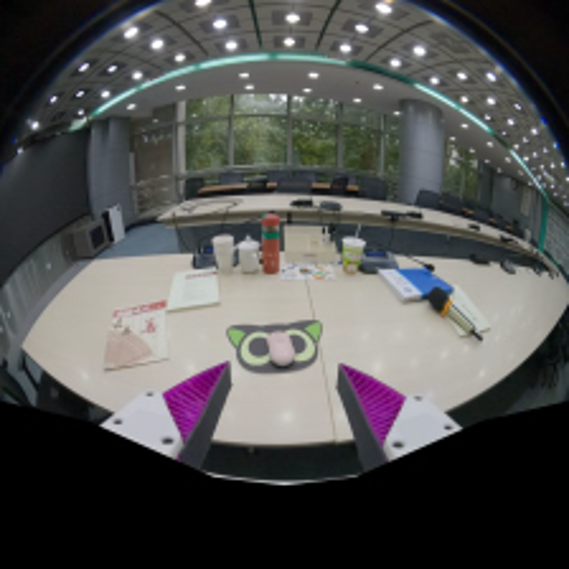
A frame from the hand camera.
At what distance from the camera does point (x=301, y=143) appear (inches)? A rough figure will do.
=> 178 in from the camera.
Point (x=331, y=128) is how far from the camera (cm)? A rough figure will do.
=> I'd say 434 cm.
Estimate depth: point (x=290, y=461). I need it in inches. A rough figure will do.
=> Depth: 33 in.
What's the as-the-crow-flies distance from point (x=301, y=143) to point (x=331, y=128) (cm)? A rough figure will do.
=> Straight line: 89 cm.
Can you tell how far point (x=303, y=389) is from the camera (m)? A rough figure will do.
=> Approximately 0.43 m.
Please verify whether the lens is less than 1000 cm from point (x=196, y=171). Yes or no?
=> Yes.
